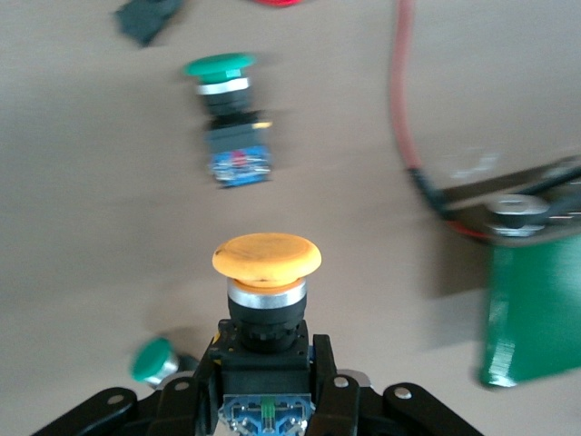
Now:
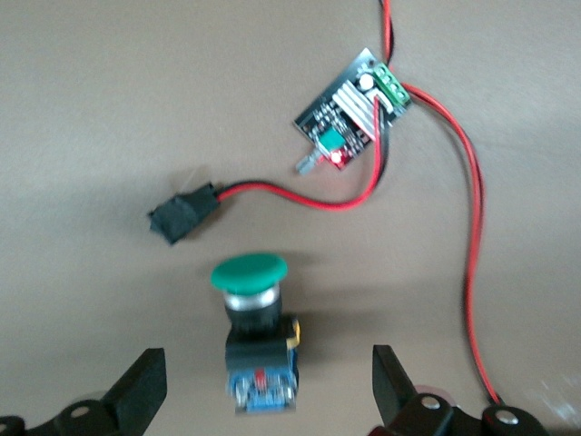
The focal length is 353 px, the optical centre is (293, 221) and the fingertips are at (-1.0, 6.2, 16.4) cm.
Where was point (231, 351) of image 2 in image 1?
[211, 134]
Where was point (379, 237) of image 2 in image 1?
[323, 35]
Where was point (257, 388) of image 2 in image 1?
[236, 165]
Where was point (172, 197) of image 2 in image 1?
out of view
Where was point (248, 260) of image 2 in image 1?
[215, 57]
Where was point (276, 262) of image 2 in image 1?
[239, 57]
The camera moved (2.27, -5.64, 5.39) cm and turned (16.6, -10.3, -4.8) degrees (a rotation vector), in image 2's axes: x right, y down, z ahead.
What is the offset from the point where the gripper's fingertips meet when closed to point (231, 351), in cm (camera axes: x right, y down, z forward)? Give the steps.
Same point in image 1: (211, 134)
Lens distortion: small
Corrected for the turn = (211, 134) rotated by (-16.6, 10.3, 4.8) degrees = (281, 235)
Shift in y = 235 - 351 = -116 px
Pixels from centre = 235 - 221 = 14 px
Depth = (focal length · move down - pixels from centre · move ahead) / shift = (353 · (-5.64) - 14 · 5.39) / (-116) = (-1990.92 - 75.46) / (-116) = -2066.38 / (-116) = 17.8 cm
Right of the camera = (x - centre x) · depth / focal length = (231 - 293) · 17.8 / 353 = -3.1 cm
Down from the camera = (y - centre y) · depth / focal length = (351 - 221) · 17.8 / 353 = 6.6 cm
From the fingertips = (right, down, depth) - fingertips = (-3.1, 6.6, 17.8) - (-1.0, 6.2, 16.4) = (-2.1, 0.4, 1.4) cm
Between the fingers? maybe
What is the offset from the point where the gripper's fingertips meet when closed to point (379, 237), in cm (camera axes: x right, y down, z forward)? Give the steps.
Same point in image 1: (323, 35)
Lens distortion: small
Corrected for the turn = (323, 35) rotated by (-16.6, 10.3, 4.8) degrees = (393, 153)
Shift in y = 153 - 237 = -84 px
Pixels from centre = 153 - 221 = -68 px
Depth = (focal length · move down - pixels from centre · move ahead) / shift = (353 · (-5.64) - (-68) · 5.39) / (-84) = (-1990.92 - (-366.52)) / (-84) = -1624.4 / (-84) = 19.3 cm
Right of the camera = (x - centre x) · depth / focal length = (379 - 293) · 19.3 / 353 = 4.7 cm
Down from the camera = (y - centre y) · depth / focal length = (237 - 221) · 19.3 / 353 = 0.9 cm
From the fingertips = (right, down, depth) - fingertips = (4.7, 0.9, 19.3) - (-1.0, 6.2, 16.4) = (5.7, -5.3, 2.9) cm
Between the fingers? no
